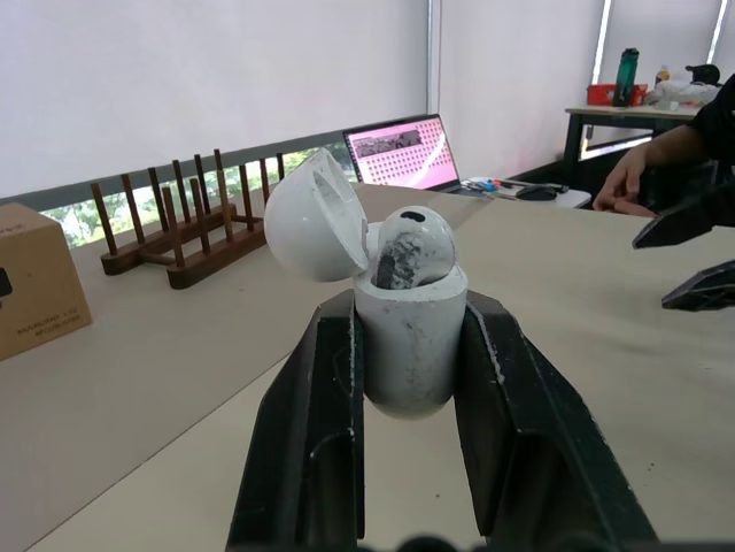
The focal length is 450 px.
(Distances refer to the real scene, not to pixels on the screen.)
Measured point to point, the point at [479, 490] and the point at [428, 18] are 136.1cm apart.
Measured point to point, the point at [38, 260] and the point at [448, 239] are 34.6cm apart.
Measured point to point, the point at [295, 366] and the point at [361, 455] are 1.7cm apart.
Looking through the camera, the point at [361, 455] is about 6.3cm away.
